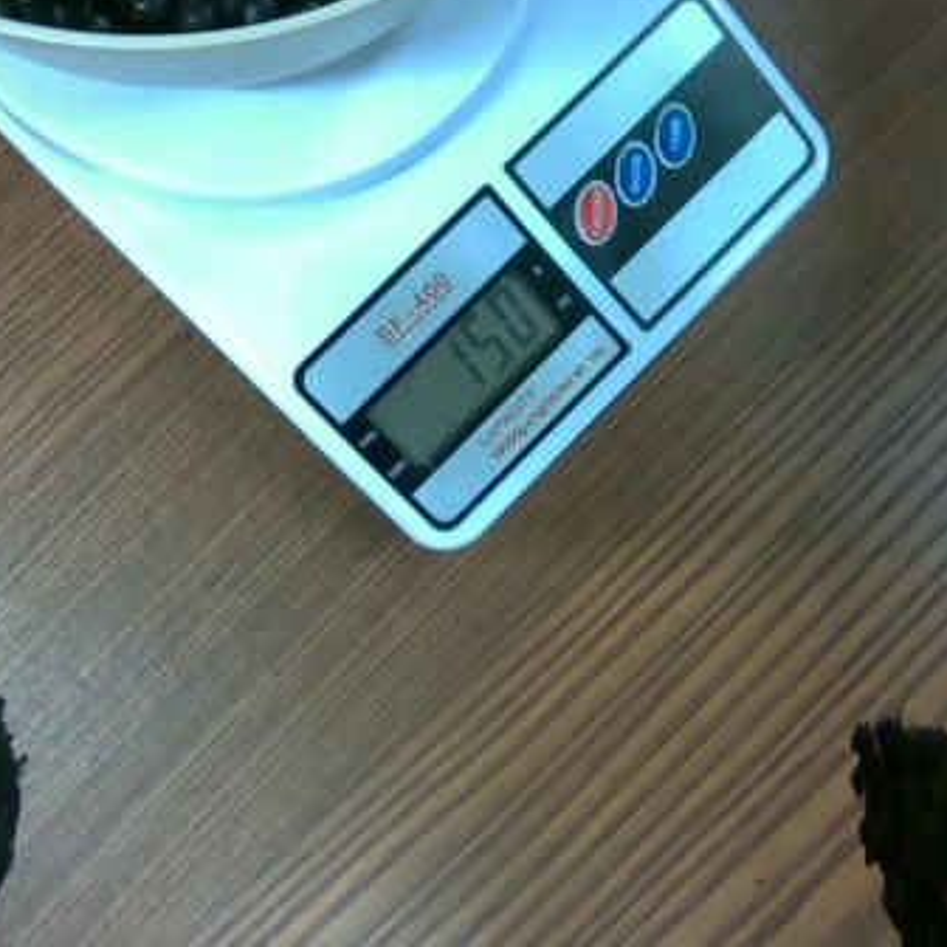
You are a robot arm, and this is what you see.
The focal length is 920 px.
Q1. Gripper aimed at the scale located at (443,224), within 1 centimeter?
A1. no

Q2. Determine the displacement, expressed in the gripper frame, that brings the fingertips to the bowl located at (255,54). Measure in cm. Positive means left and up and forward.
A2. +3.2, +6.4, +8.5

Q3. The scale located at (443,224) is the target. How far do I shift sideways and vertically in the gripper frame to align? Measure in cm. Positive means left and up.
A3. +0.4, +2.2

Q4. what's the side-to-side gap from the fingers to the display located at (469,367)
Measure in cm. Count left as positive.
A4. -0.2

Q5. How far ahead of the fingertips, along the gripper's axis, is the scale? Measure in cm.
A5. 15.1

